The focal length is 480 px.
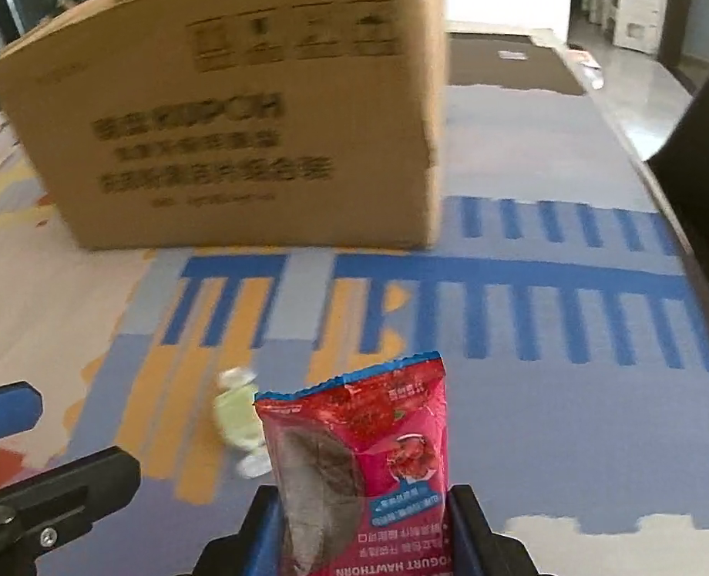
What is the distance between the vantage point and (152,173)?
8.95 inches

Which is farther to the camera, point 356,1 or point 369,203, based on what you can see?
point 369,203

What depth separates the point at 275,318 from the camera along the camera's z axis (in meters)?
0.224

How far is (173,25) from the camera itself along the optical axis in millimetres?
163

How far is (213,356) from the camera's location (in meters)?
0.212

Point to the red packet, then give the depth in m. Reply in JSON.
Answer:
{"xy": [370, 520], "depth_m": 0.101}

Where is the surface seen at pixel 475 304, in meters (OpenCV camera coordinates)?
(0.056, 0.007, 0.216)

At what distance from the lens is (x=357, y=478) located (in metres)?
0.106

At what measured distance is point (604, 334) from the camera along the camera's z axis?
0.645ft

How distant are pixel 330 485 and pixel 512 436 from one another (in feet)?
0.301

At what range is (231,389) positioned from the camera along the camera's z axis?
0.190 m

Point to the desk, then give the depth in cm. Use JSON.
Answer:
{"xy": [589, 418], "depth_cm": 16.9}

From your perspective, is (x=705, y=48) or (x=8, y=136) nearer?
(x=8, y=136)

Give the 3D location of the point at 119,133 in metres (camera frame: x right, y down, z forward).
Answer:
(-0.115, -0.081, 0.208)

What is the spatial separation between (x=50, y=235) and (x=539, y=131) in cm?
37.9

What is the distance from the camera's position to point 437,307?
0.218 m

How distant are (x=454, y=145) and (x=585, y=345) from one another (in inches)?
7.06

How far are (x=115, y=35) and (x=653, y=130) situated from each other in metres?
2.331

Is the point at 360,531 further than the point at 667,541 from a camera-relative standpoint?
No
